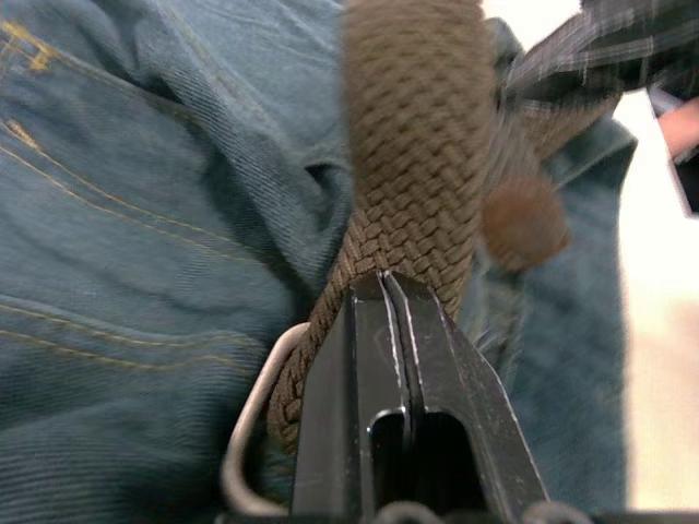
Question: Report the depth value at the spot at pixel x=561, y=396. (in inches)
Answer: 5.2 in

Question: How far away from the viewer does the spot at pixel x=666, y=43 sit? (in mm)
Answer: 121 mm

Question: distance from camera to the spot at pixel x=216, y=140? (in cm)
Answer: 13.3 cm

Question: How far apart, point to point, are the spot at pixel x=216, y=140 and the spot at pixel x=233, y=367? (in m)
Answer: 0.074 m

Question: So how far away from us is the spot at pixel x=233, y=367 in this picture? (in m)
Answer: 0.093 m

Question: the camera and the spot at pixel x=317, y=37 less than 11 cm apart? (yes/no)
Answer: No

